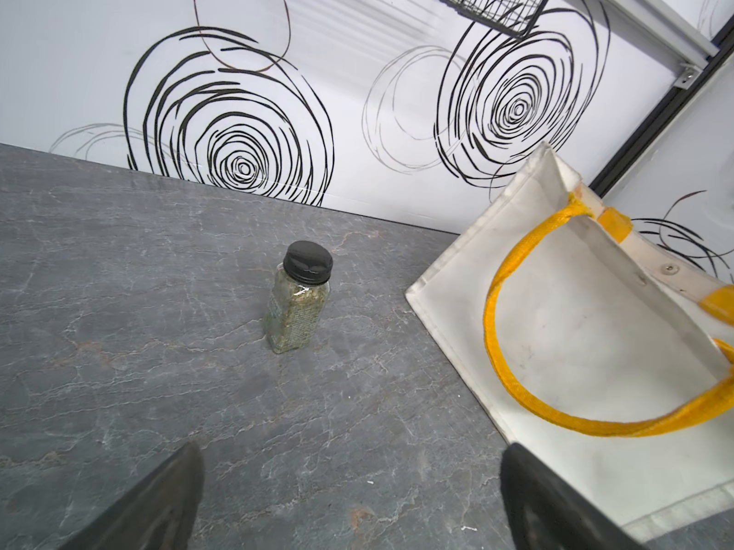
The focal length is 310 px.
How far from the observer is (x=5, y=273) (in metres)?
0.259

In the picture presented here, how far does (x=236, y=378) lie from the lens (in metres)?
0.274

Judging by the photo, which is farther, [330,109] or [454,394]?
[330,109]

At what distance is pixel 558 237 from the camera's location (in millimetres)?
313

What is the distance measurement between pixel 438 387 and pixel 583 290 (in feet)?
0.572

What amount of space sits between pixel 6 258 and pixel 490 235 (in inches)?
19.18

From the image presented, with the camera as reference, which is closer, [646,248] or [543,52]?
[646,248]

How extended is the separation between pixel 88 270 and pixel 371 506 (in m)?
0.334

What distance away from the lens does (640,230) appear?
2.230 feet

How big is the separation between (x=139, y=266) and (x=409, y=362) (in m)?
0.315

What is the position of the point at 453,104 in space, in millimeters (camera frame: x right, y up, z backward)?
(150, 278, -547)

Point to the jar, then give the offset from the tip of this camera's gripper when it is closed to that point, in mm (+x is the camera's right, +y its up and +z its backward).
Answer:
(297, 309), offset (-58, 22, -175)

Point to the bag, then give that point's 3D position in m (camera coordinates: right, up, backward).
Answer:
(582, 309), at (0.216, -0.033, -0.319)

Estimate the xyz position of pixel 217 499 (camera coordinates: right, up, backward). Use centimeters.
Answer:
(-10.5, -14.8, -21.0)

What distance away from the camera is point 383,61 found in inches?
18.76

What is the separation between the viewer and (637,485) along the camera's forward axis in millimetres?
295

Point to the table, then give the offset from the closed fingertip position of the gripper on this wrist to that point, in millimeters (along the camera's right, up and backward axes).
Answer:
[106,285], offset (-250, 41, -194)

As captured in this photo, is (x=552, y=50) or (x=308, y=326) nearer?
(x=308, y=326)

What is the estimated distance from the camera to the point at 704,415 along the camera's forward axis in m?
0.214

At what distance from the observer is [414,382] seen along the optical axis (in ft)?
1.137
